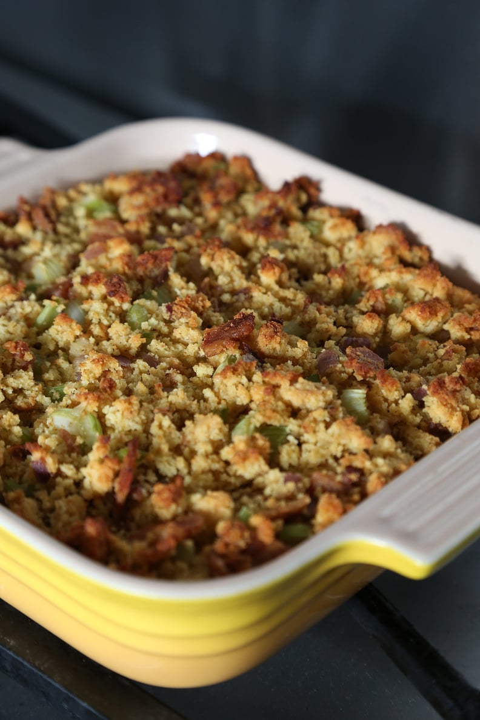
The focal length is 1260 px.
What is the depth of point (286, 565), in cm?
44.4
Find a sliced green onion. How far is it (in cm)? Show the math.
Location: (77, 423)
Endpoints: (53, 412), (100, 434)
Apparent span = √((100 - 53)² + (434 - 412)²) = 52 px
Physical span ≈ 2.2 cm
Distance = focal length · physical span / apparent span = 1260 · 2.2 / 52 = 53.3 cm
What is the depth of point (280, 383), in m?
0.529
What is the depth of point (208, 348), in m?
0.559
